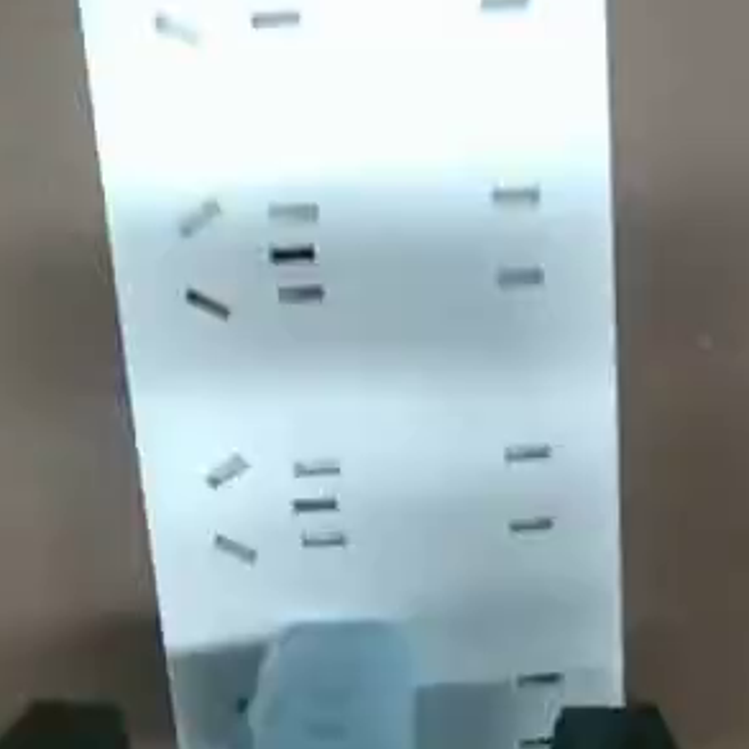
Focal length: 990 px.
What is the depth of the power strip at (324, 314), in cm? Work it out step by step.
Actual size ≈ 7.9 cm
Edge pixels: (122, 322), (613, 303)
Size in pixels = √((613 - 122)² + (322 - 303)²) = 491 px
Depth = focal length × actual size / size in pixels = 990 × 7.9 / 491 = 15.9 cm
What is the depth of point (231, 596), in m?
0.168
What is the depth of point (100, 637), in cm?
19.4
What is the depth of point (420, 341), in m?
0.160
